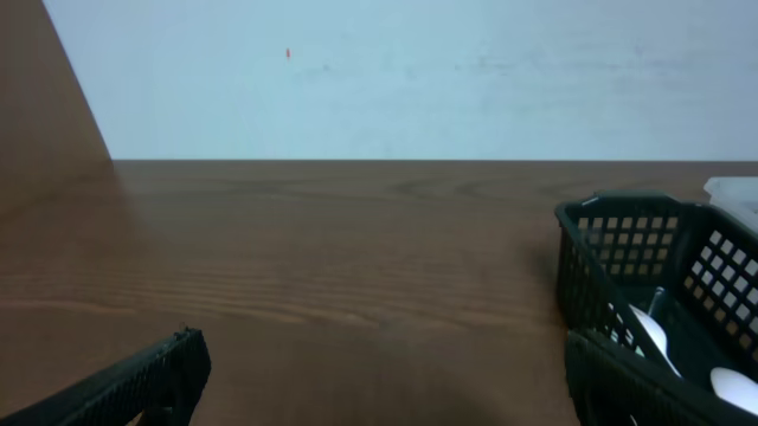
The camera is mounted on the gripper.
> Along the approach axis only, how far from the fingertips to the white spoon near (736,388)? Report lengths in cm.
10.0 cm
> Exercise: find the lateral displacement from the fingertips to the white spoon near (736,388). Report lengths in cm.
right: 22.8 cm
> in the cam frame, jaws up or down toward the white spoon near (736,388)
down
